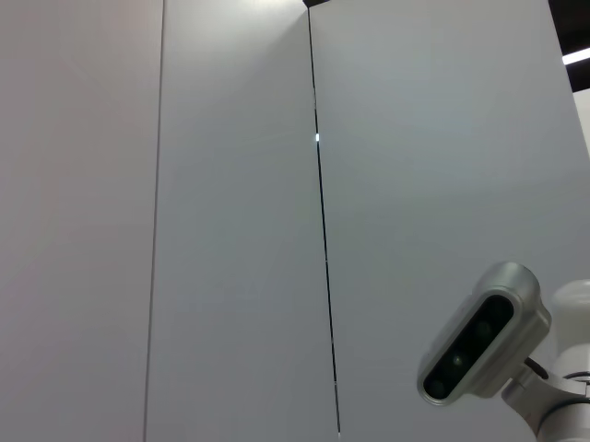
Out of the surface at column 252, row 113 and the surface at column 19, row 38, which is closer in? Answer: The surface at column 19, row 38.
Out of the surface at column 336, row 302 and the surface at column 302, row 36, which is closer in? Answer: The surface at column 336, row 302.
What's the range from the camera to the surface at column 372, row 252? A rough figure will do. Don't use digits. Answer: Thirty-five inches.
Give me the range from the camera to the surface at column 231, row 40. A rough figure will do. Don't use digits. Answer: Thirty-one inches.
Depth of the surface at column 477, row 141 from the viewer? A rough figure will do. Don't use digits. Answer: Thirty-four inches.
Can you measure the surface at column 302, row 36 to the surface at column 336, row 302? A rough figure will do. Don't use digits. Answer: Nineteen inches.
